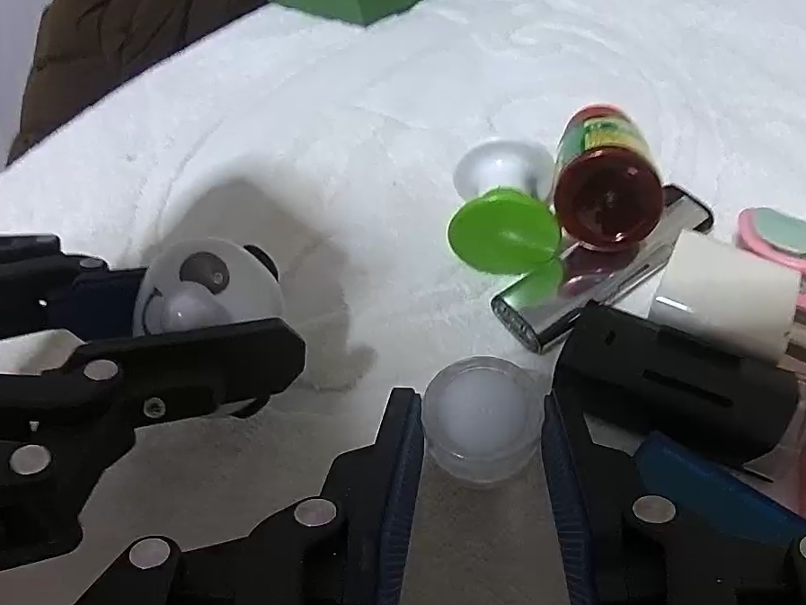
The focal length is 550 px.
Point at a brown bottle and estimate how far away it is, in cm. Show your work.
Location: (606, 191)
Edges: (555, 173), (662, 185)
Size in pixels = sqrt((662 - 555)^2 + (185 - 173)^2) = 108 px
True size ≈ 3.0 cm
Distance from the camera = focal length * true size / size in pixels = 550 * 3.0 / 108 = 15.3 cm
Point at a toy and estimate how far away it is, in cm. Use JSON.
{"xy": [210, 286], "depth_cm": 12.0}
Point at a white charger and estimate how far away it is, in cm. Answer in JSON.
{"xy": [727, 299], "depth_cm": 13.5}
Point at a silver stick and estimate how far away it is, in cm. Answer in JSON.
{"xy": [597, 286], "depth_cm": 15.7}
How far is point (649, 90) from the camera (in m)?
0.23
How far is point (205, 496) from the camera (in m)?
0.13
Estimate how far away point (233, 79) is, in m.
0.28
